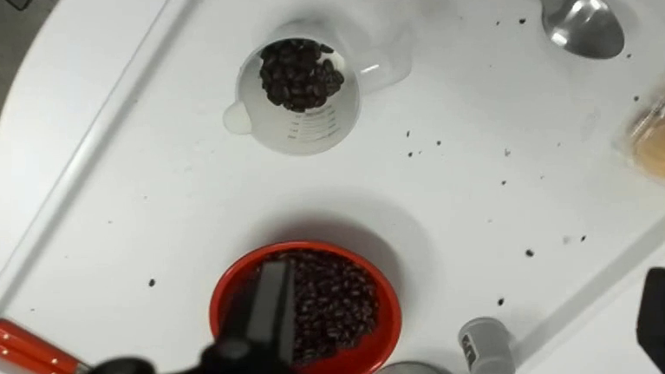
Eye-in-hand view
How far is point (134, 281) from me, looking through this camera (cm)? Number only.
57.3
At what distance from the camera does point (487, 171) appear (cm)? Number only.
53.6
Report the depth value at point (532, 231). In cm, please. Number only.
56.3
Point (154, 0) or point (420, 356), which one's closer?
point (154, 0)
With point (387, 54) as zero, what's the depth of point (50, 289) (cm)? Number only.
8.4
